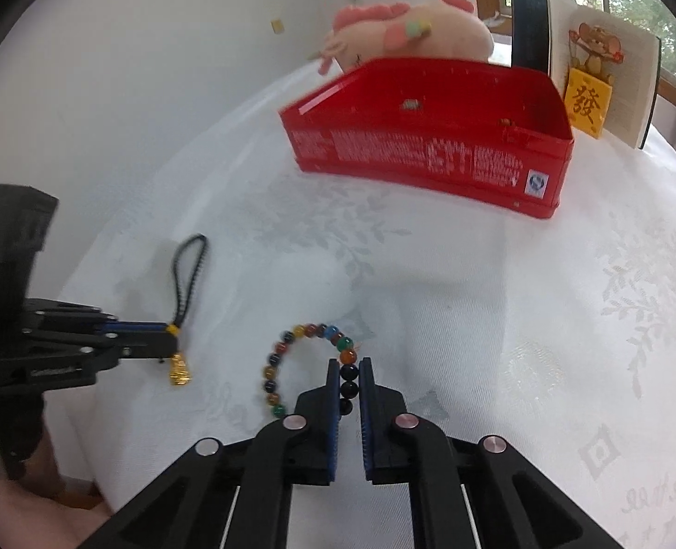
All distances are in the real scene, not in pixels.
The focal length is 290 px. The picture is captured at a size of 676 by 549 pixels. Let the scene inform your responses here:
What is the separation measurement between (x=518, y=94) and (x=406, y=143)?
0.241 m

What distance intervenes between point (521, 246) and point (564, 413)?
112mm

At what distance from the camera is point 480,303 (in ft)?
0.488

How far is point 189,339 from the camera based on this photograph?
18.8 centimetres

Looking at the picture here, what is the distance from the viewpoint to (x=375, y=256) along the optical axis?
0.621 ft

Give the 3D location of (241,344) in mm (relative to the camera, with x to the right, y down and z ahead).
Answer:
(-63, 44, 174)

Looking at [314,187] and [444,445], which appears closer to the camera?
[444,445]

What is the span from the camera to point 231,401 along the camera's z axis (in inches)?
5.95

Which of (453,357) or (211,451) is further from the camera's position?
(453,357)

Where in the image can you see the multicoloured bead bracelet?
[298, 335]

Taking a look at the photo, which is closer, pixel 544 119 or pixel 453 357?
pixel 453 357

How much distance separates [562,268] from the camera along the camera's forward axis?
0.145m

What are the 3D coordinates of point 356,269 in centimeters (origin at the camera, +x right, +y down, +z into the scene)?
(1.2, -0.4, 18.7)

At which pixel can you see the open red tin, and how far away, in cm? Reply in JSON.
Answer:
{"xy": [423, 163], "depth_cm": 20.1}

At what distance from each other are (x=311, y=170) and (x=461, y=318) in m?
0.205

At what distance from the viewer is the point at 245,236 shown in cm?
24.0

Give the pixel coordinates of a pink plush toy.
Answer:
(409, 34)

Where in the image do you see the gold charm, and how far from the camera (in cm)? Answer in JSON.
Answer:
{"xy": [180, 372], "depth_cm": 16.7}

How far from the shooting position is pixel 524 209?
177 millimetres

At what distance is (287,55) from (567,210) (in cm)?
155.8

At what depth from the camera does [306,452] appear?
0.066 meters
